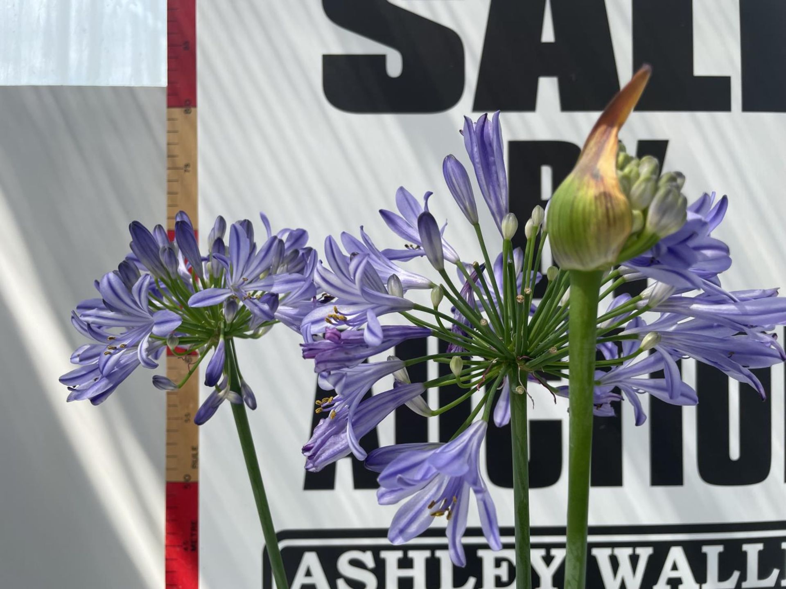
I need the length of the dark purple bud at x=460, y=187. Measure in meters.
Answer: 0.045 meters
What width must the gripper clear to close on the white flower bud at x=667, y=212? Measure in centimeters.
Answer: 1.5 centimeters
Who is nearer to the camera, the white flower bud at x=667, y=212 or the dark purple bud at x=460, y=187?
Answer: the white flower bud
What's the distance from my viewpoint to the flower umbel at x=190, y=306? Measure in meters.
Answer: 0.537 meters
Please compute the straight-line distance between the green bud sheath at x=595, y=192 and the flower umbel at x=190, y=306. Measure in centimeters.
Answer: 30.8 centimeters
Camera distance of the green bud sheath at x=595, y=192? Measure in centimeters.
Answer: 31.8 centimeters
